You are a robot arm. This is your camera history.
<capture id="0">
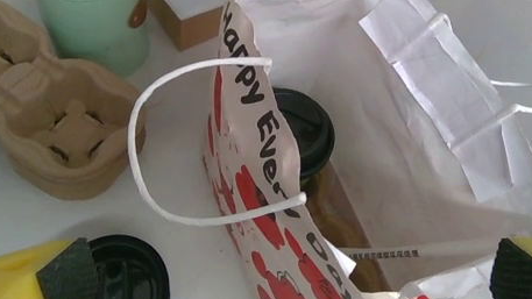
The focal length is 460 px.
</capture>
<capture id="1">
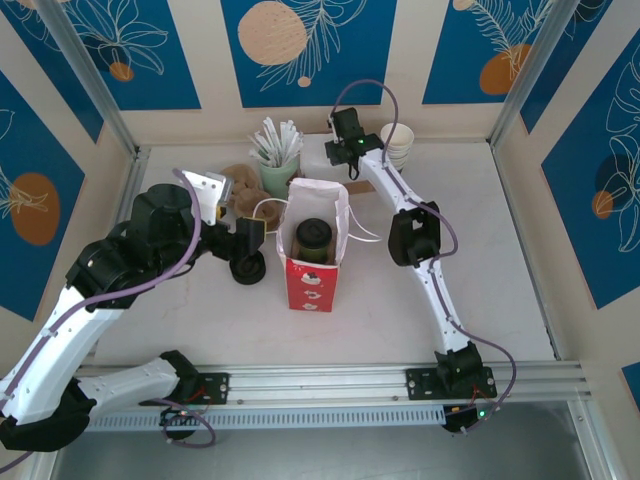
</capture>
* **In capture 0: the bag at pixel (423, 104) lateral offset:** right by 9.2 centimetres
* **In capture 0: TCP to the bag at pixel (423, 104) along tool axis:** 20.9 centimetres
